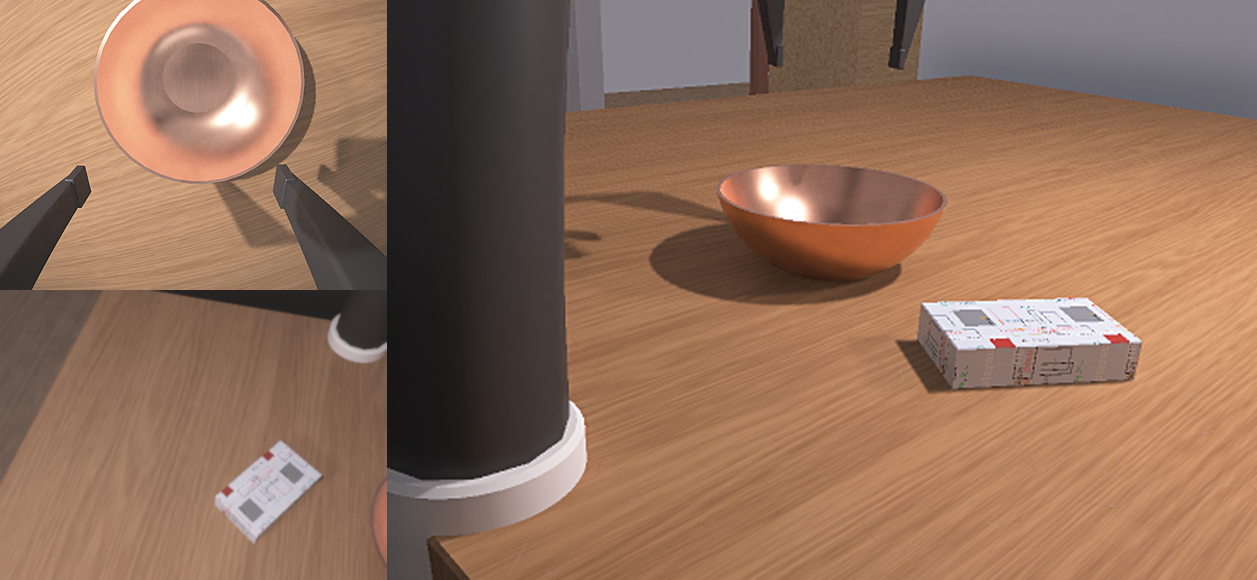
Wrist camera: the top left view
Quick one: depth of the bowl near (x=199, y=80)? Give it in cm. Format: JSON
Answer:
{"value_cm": 23.4}
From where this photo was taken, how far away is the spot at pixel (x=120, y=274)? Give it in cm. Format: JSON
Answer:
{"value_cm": 35.9}
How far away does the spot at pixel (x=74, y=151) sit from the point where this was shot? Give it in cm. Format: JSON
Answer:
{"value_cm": 26.9}
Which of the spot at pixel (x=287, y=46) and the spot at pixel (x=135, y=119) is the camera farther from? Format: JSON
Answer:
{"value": "spot at pixel (x=135, y=119)"}
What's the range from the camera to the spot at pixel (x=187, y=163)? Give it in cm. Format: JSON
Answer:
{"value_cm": 23.2}
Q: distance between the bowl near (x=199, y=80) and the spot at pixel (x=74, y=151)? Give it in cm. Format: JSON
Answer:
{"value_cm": 16.4}
